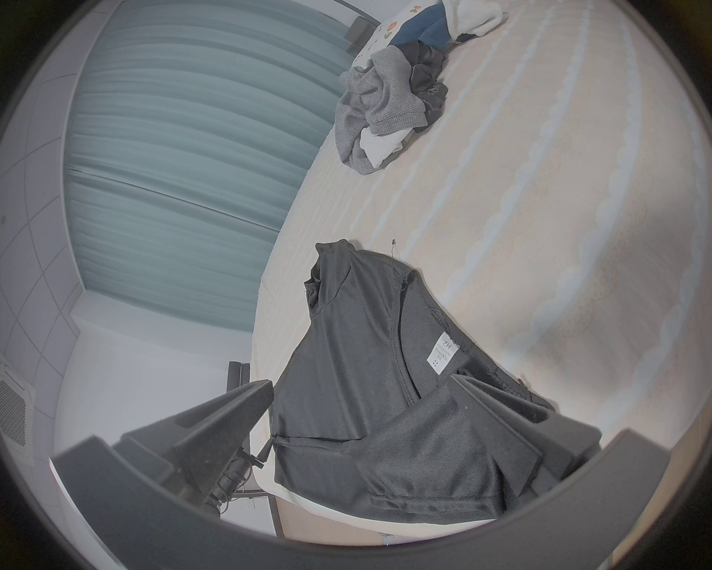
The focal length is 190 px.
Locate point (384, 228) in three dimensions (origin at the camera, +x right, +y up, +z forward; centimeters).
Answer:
(4.3, 8.3, 27.1)

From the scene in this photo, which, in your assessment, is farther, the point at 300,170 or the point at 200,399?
the point at 200,399

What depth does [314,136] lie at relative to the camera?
1.179 m

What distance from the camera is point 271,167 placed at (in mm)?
1244

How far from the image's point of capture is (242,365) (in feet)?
6.814

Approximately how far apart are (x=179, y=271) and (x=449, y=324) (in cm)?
236.5

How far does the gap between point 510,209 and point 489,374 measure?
134 millimetres

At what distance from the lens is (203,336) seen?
6.630ft

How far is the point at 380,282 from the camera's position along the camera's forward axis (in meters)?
0.241

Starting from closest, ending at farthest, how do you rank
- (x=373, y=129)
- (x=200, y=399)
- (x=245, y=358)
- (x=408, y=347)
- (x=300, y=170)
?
(x=408, y=347), (x=373, y=129), (x=300, y=170), (x=200, y=399), (x=245, y=358)

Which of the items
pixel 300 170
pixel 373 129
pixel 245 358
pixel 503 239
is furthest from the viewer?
pixel 245 358

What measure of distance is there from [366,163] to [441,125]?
0.511 ft

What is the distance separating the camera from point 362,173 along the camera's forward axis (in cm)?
35.7

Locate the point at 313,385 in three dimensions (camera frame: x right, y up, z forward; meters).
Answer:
(-0.075, -0.181, 0.319)

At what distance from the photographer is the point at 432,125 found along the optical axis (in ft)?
0.742

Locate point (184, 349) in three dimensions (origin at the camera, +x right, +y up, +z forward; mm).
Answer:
(-2070, -772, 1783)

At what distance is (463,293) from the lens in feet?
0.506

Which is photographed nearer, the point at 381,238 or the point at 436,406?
the point at 436,406

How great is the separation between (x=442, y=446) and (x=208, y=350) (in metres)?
2.747

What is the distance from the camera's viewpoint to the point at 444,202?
7.48 inches

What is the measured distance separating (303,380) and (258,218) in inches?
60.64

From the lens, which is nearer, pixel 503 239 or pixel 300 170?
pixel 503 239

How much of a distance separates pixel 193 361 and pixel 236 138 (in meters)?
2.376
